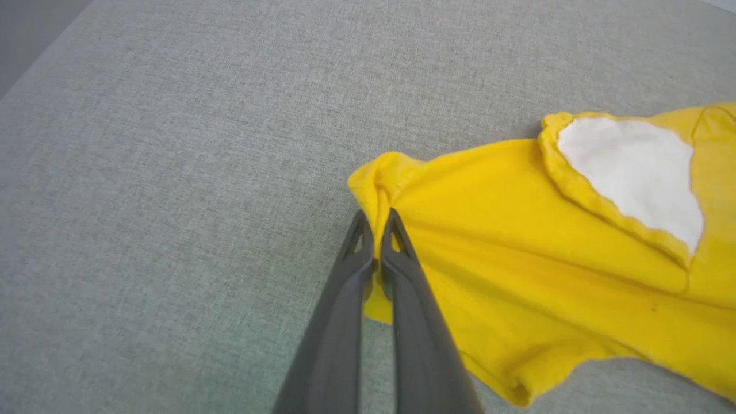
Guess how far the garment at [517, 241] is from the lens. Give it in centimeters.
12.1cm

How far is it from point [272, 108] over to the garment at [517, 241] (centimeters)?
13.8cm

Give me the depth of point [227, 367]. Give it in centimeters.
11.1cm

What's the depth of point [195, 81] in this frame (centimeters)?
15.9cm

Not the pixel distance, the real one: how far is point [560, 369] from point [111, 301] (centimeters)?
18.6cm

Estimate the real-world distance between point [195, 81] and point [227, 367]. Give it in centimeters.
14.9cm

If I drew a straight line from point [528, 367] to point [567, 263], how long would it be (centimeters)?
4.7cm

